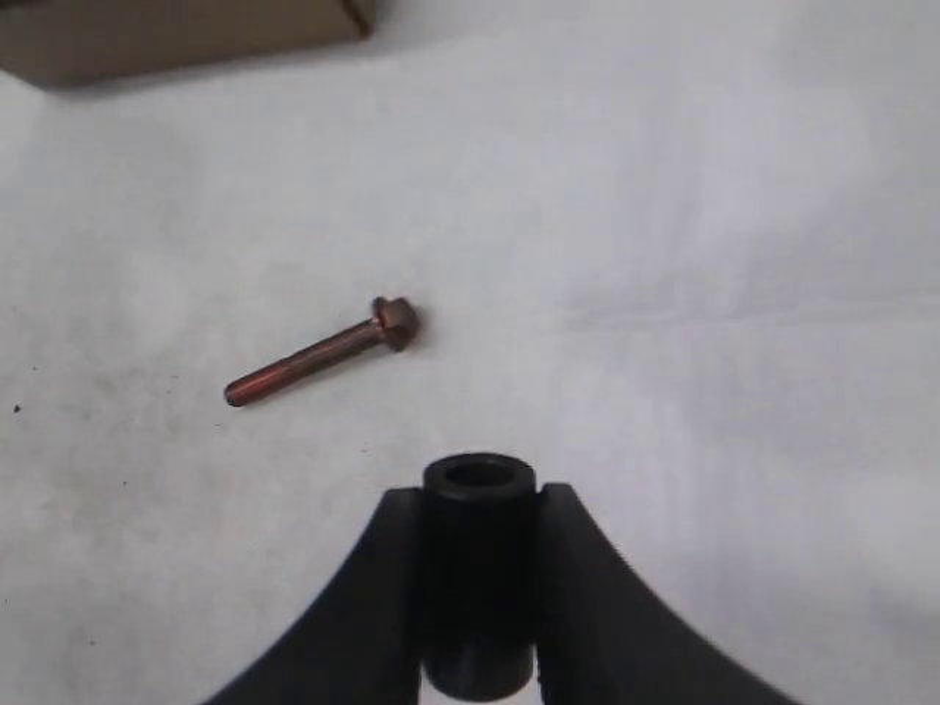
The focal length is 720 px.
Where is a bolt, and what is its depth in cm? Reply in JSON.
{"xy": [322, 354], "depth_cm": 25.1}
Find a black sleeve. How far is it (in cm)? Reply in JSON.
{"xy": [479, 567], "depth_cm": 10.0}
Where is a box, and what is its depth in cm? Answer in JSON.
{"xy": [176, 34], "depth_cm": 26.2}
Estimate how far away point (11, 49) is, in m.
0.256
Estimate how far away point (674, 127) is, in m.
0.241
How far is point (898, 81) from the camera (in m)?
0.227
